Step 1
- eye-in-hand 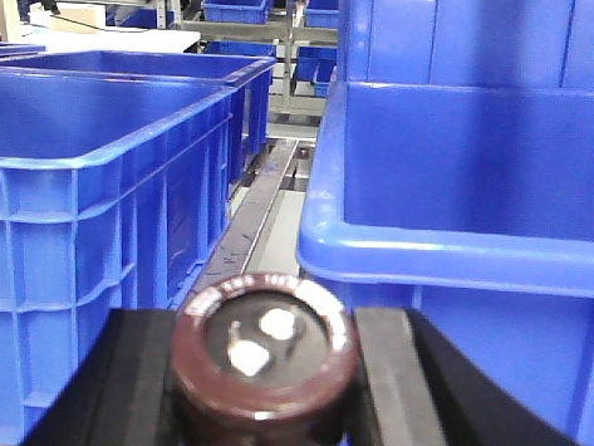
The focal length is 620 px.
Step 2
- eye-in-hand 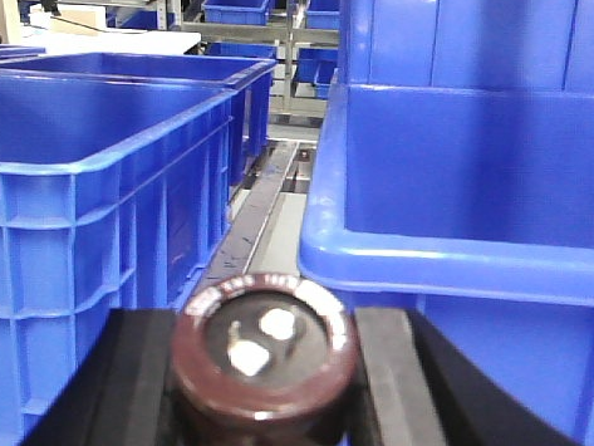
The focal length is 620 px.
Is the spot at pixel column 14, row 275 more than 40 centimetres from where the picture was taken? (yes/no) no
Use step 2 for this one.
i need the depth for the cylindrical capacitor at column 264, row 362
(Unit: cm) 9.5 centimetres
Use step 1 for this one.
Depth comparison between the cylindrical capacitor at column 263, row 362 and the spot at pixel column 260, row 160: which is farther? the spot at pixel column 260, row 160
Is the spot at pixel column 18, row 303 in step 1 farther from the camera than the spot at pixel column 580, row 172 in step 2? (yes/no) no
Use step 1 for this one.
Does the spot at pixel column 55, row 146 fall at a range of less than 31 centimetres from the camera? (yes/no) no
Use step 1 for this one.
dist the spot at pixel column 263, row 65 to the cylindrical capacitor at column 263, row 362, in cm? 87.8 centimetres
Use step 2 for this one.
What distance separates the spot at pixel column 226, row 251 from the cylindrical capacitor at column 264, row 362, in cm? 51.5 centimetres
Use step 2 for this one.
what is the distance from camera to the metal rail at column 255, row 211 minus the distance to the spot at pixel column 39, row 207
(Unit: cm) 42.5 centimetres
